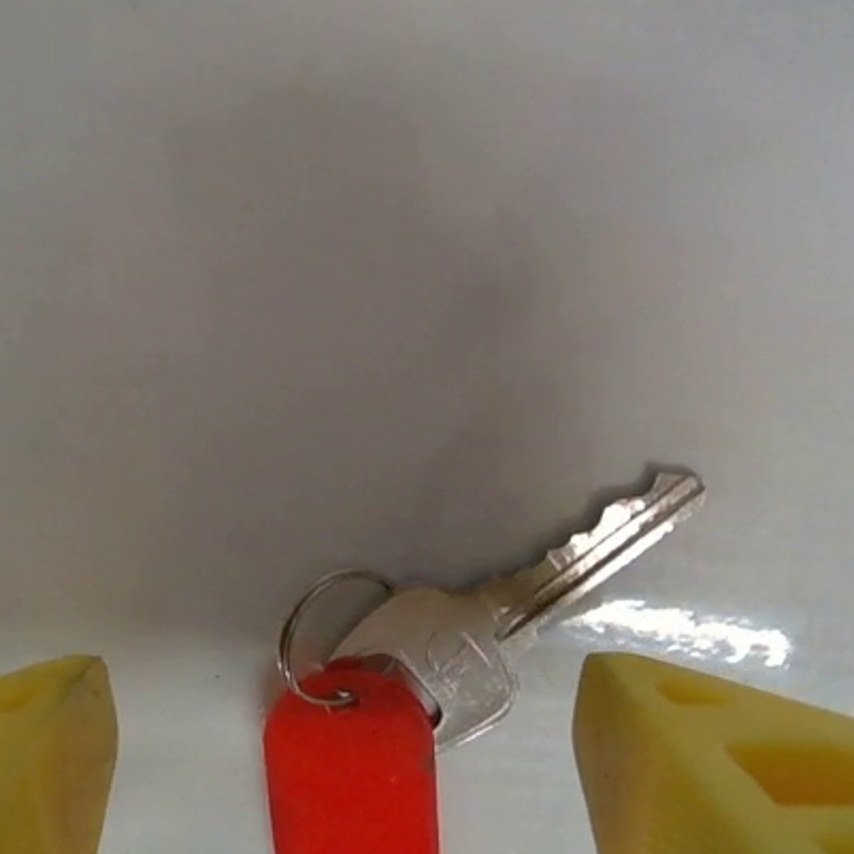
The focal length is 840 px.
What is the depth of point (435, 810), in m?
0.105
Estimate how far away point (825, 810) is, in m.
0.060
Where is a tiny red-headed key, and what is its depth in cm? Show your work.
Position in the image: (352, 769)
Edges: (268, 787), (434, 779)
Size in the image = √((434 - 268)² + (787 - 779)²) = 166 px
Physical size ≈ 2.1 cm
Depth = focal length × physical size / size in the image = 840 × 2.1 / 166 = 10.6 cm
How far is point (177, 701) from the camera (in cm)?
11.0
